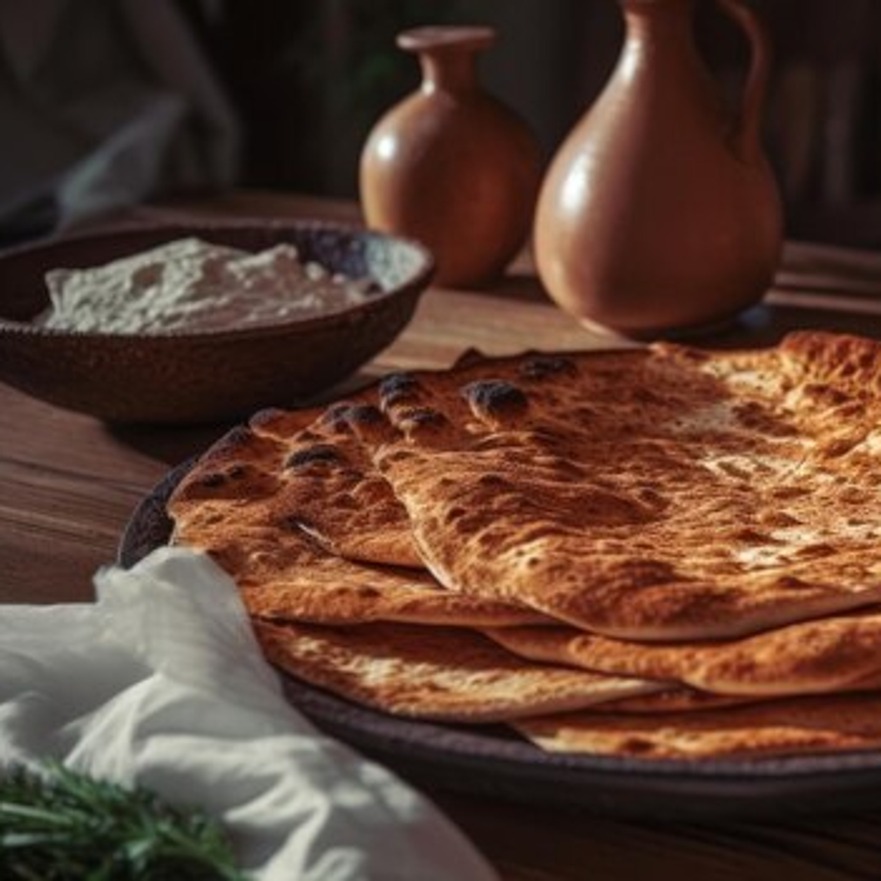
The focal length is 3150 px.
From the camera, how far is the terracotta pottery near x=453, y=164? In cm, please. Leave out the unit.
145.8
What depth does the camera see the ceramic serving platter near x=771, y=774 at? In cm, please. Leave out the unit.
88.5
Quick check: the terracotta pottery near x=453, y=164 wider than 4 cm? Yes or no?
Yes.
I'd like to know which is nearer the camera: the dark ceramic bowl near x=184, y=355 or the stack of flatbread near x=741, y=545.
stack of flatbread
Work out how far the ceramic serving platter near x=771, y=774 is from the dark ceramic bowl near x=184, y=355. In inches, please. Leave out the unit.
16.2
